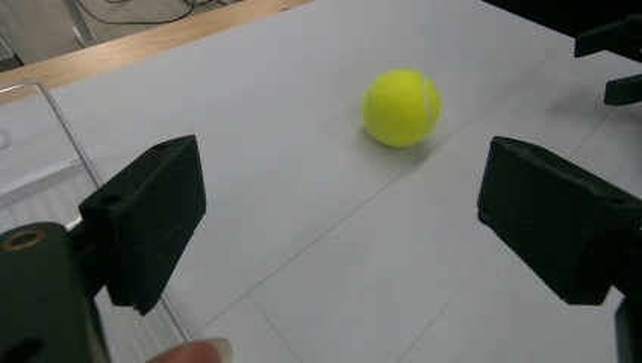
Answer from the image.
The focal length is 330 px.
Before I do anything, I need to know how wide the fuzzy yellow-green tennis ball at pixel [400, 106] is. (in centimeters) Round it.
Looks like 6 cm.

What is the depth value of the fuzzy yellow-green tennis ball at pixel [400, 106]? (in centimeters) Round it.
Around 26 cm.

